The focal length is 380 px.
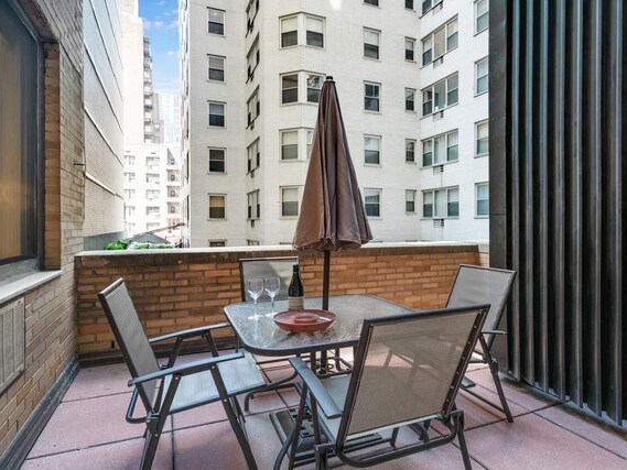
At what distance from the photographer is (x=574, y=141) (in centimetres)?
254

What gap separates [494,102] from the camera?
10.5ft

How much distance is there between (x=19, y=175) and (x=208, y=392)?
188cm

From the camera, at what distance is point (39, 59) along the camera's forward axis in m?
2.75

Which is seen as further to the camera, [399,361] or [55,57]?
[55,57]

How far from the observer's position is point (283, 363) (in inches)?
139

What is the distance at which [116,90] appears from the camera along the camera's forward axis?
34.3 feet

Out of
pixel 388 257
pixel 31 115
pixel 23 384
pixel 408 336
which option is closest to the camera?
pixel 408 336

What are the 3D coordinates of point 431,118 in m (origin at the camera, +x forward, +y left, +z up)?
(14.81, -4.61, 4.56)

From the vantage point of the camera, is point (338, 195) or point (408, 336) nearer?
point (408, 336)

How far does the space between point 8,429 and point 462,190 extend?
13.5 m

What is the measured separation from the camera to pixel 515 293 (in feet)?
9.94

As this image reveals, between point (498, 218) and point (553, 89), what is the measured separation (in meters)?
1.04

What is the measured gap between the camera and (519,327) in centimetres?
298

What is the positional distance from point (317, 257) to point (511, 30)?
2680mm

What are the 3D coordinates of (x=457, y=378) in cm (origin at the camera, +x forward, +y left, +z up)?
(165, -63, -62)

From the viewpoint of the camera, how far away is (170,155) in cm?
5270

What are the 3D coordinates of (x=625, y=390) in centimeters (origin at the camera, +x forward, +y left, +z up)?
(228, -190, -95)

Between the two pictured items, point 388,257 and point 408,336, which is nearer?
point 408,336

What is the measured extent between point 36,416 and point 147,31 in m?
50.7

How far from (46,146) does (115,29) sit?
8943 millimetres

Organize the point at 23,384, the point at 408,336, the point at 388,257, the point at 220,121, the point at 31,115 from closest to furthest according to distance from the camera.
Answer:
the point at 408,336 → the point at 23,384 → the point at 31,115 → the point at 388,257 → the point at 220,121

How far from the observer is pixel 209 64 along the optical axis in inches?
602
